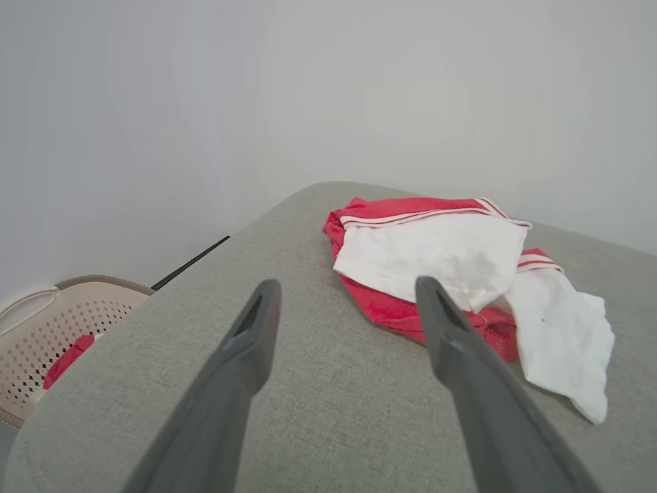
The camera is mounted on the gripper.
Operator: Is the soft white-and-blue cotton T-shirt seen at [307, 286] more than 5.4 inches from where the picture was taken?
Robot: I can't see the soft white-and-blue cotton T-shirt here.
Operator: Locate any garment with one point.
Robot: [454, 274]
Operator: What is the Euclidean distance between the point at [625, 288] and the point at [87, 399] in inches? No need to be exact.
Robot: 19 inches
